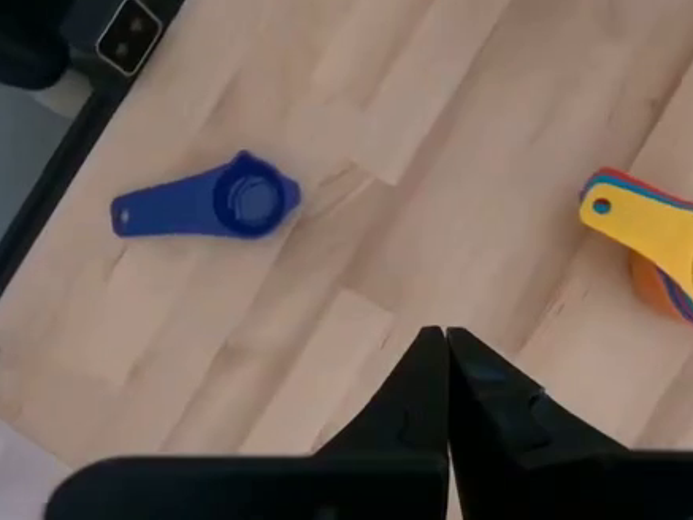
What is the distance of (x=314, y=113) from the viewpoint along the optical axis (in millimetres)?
368

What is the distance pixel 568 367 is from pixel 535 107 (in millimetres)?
190

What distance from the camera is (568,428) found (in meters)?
0.062

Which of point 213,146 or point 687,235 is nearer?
point 687,235

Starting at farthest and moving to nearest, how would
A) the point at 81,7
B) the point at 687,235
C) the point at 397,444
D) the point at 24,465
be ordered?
1. the point at 24,465
2. the point at 81,7
3. the point at 687,235
4. the point at 397,444

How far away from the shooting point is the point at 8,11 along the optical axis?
35.1 centimetres

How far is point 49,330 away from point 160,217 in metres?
0.116

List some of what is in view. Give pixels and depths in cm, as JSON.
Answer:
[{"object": "lone dark blue cup", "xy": [221, 202], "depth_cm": 35.6}]

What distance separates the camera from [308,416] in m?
0.374

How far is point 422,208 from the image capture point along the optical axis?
1.198ft

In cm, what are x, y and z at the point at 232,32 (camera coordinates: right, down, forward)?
(-7.9, -16.0, 37.0)

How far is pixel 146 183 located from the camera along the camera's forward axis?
376 millimetres

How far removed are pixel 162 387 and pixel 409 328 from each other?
180 millimetres

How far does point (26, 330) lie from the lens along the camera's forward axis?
384 mm

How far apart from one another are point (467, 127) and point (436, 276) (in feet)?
0.357

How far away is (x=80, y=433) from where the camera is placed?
384mm

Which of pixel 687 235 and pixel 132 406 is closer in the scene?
pixel 687 235

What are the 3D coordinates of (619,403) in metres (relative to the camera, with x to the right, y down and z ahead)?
(0.201, 0.106, 0.360)
